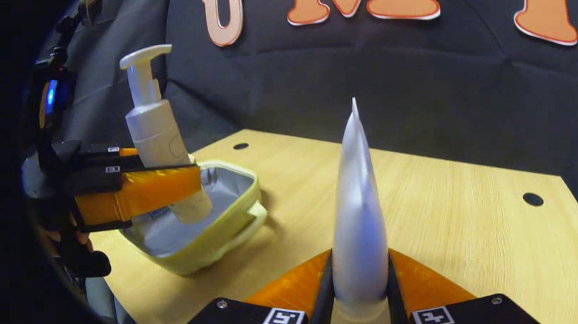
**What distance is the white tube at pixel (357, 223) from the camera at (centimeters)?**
10.2 cm

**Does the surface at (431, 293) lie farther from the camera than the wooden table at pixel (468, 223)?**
nope

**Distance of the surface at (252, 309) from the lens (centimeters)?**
7.7 cm

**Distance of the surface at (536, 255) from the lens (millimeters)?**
165 mm

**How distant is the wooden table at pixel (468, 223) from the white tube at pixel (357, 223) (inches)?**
13.2 in

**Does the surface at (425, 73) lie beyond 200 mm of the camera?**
yep

